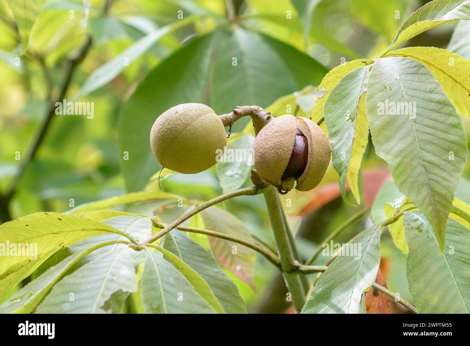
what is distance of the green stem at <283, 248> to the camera approximately 429 mm
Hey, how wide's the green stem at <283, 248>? approximately 8 mm
